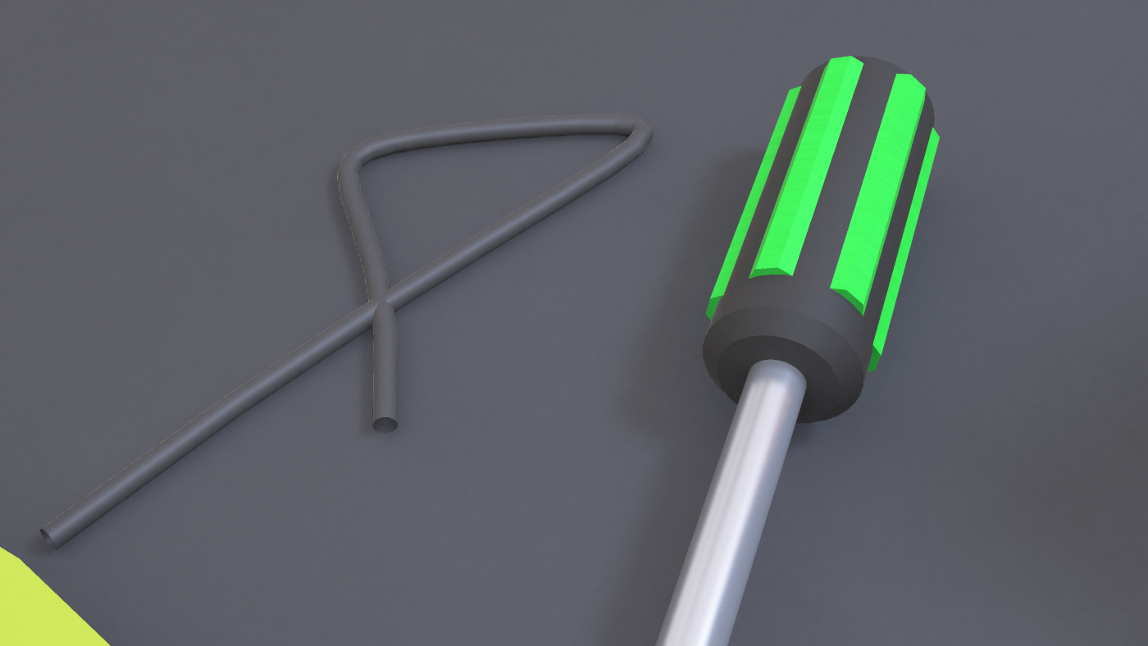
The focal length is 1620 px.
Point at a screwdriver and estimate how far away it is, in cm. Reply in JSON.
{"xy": [802, 304], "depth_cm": 23.6}
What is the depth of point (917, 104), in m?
0.27
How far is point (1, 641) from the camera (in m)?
0.21
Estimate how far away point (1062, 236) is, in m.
0.28
